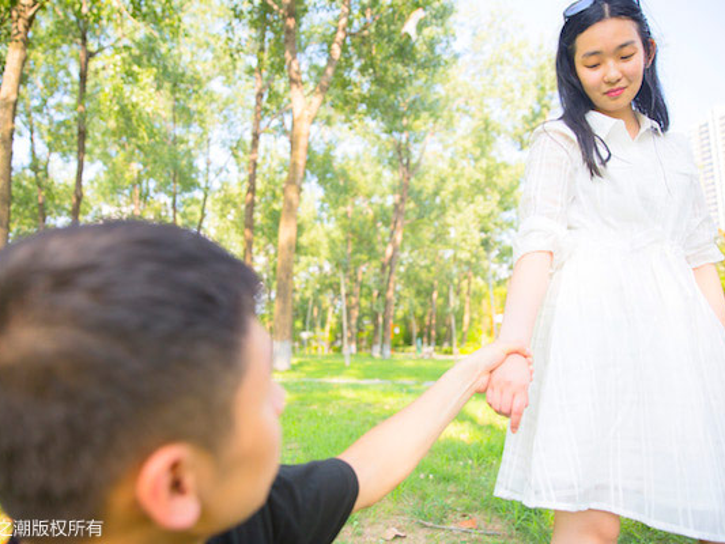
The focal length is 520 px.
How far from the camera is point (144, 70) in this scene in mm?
10545

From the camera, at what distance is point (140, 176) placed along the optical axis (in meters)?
22.5

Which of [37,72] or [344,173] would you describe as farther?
[344,173]

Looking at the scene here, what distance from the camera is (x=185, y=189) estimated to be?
24.0 meters

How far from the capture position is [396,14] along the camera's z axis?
1394 cm

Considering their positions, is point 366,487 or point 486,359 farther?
point 486,359

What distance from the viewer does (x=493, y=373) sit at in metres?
1.54

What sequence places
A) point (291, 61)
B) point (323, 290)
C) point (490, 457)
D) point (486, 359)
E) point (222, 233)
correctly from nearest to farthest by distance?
point (486, 359), point (490, 457), point (291, 61), point (222, 233), point (323, 290)

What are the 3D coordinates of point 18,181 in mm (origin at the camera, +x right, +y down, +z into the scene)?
(-14525, -3818, 21634)

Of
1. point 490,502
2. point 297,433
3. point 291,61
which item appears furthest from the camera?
point 291,61

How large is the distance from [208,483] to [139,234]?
0.36 m

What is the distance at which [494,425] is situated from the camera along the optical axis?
5.89 metres

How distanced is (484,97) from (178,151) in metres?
15.0

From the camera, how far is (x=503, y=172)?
2921 centimetres

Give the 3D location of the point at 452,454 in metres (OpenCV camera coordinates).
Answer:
(0.77, 1.56, 4.43)

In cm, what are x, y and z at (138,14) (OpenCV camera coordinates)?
(-403, -463, 923)

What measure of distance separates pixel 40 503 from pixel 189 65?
22.4m

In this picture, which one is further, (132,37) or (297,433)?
(132,37)

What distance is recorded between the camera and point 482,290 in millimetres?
51554

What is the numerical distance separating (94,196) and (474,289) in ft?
113

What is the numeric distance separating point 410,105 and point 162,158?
976cm

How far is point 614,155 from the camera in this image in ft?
6.10

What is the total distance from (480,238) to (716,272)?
28797mm
